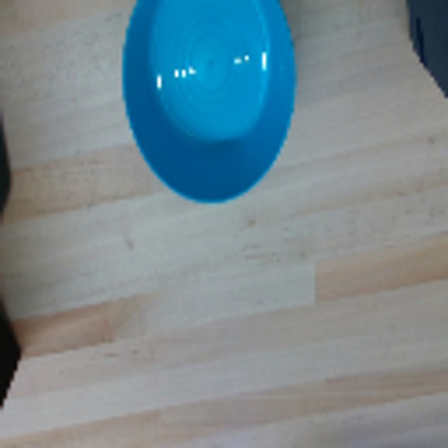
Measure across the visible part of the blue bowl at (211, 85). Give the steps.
True size ≈ 12.0 cm
Edges: (127, 101), (292, 101)
Size in the image = 292 - 127 = 165 px
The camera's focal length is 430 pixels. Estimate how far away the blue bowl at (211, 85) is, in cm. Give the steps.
Distance = focal length · true size / size in the image = 430 · 12.0 / 165 = 31.3 cm
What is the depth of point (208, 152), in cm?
34.4
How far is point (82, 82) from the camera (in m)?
0.332
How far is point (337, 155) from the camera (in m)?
0.353
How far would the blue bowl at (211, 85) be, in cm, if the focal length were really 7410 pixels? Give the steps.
Distance = focal length · true size / size in the image = 7410 · 12.0 / 165 = 538.9 cm
